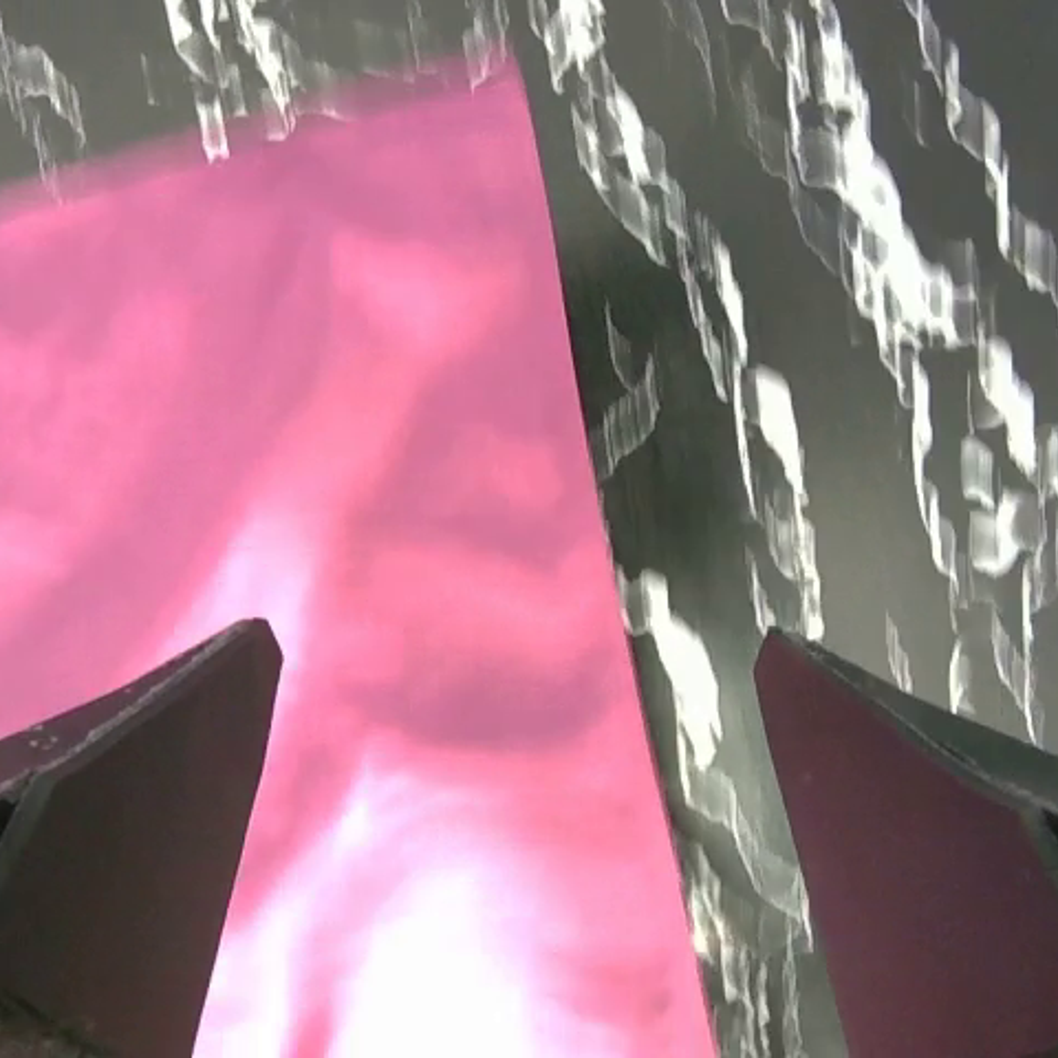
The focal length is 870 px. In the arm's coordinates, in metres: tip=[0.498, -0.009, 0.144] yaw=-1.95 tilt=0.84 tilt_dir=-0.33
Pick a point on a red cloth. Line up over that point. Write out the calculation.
Red cloth: pixel (188, 397)
Going straight down, the gripper lands at: (537, 585)
Error right in the picture ≈ -0.113 m
Error up in the picture ≈ 0.063 m
Picture right, in the arm's axes = (cos(yaw), sin(yaw)) = (cos(-1.95), sin(-1.95)) = (-0.370, -0.929)
Picture up, in the arm's axes = (-sin(yaw), cos(yaw)) = (0.929, -0.370)
Move = error right × picture right + error up × picture up = -0.113 × (-0.370, -0.929) + 0.063 × (0.929, -0.370) = (0.100, 0.082) m
New position = tip + move = (0.498, -0.009) + (0.100, 0.082) = (0.598, 0.073) m
Length of the move = √(0.100² + 0.082²) = 0.129 m
Lined up already (within 0.02 m)? 0.129 ≥ 0.02, so no
